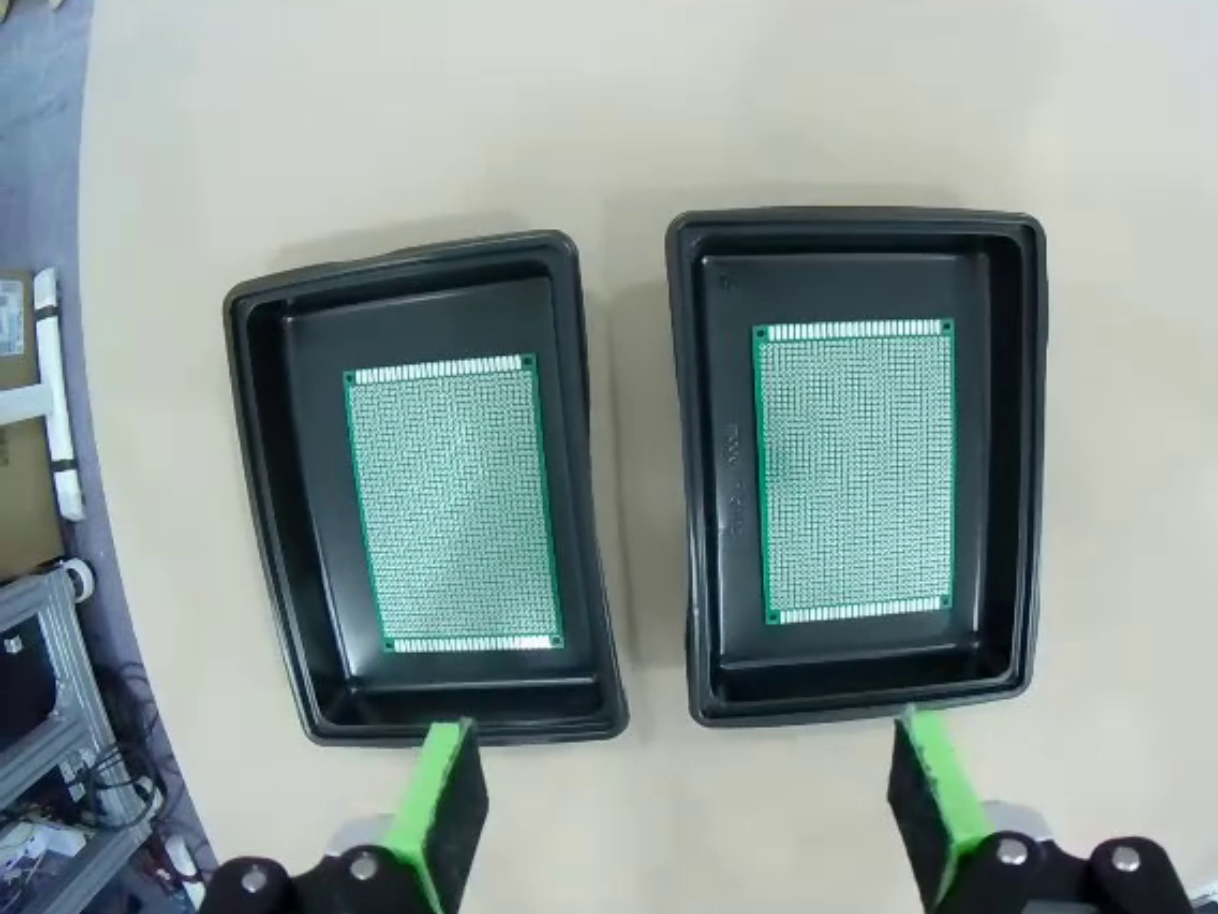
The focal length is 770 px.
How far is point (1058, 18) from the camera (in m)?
0.256
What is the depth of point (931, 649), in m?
0.309
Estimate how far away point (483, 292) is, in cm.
27.7
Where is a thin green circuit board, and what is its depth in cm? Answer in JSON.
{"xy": [854, 395], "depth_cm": 28.5}
